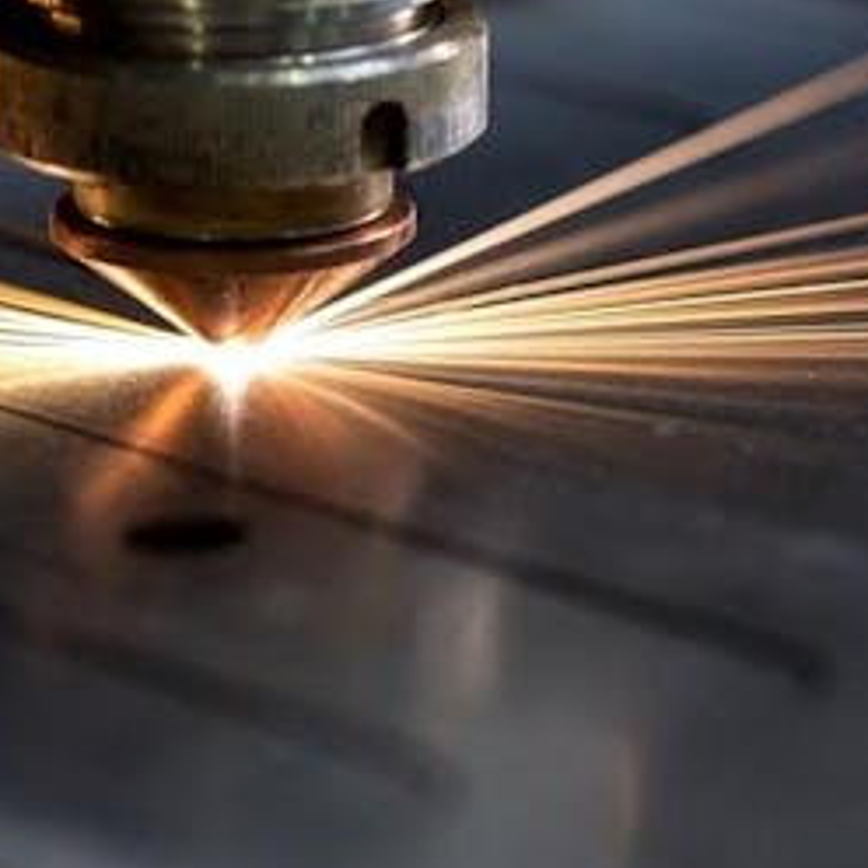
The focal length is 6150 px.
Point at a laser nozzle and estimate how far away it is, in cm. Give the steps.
Pixel: (236, 271)
Edge pixels: (71, 257), (411, 239)
Apparent span = sqrt((411 - 71)^2 + (257 - 239)^2) = 340 px
Physical span: about 2.5 cm
Depth = focal length * physical span / apparent span = 6150 * 2.5 / 340 = 45.2 cm
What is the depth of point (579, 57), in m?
0.573
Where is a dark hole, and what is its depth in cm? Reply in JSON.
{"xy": [187, 533], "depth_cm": 44.5}
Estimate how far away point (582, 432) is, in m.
0.465
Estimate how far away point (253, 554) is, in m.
0.442
